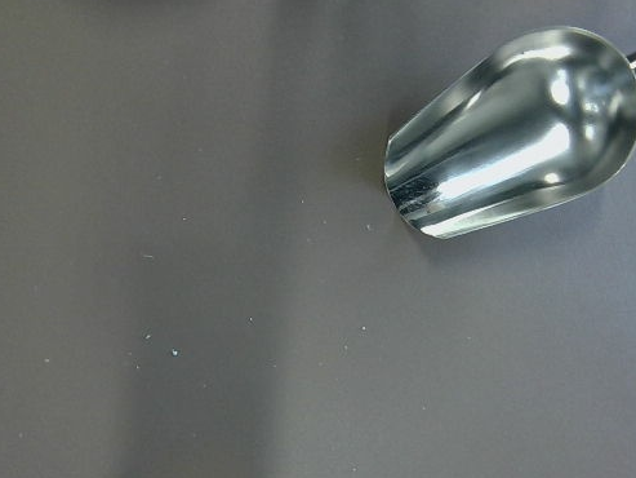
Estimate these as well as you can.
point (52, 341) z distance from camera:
14.9 in
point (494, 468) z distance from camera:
14.3 in
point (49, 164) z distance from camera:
15.1 in
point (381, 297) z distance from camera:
14.6 in
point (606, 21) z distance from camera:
14.7 in
